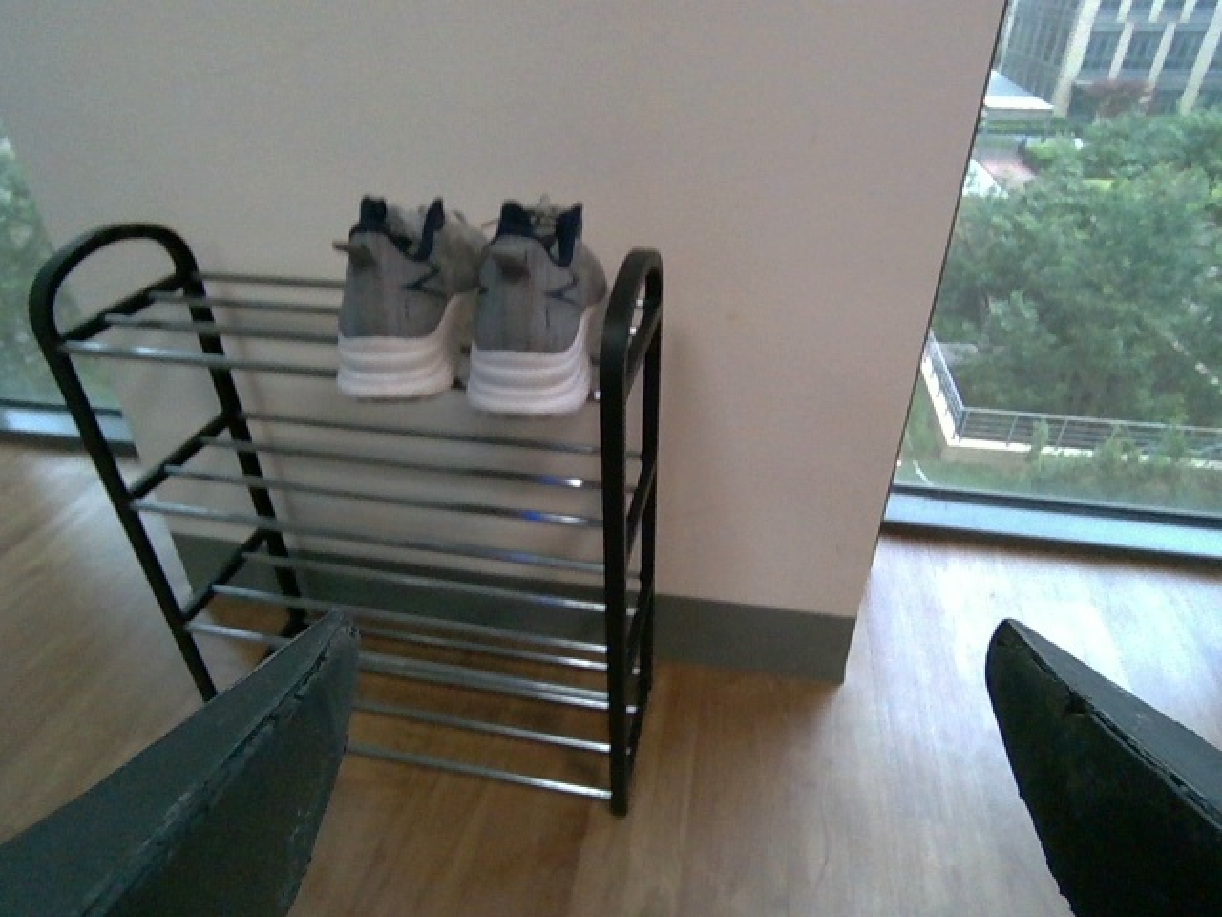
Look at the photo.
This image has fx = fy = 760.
**If the hand sits mid-frame, which side of it, right or left, has more room to spare because of the white sole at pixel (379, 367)?**
Right

**Within the frame, could more equal-width items be lined up side by side to the right of the grey sneaker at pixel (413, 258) than to its left?**
Yes

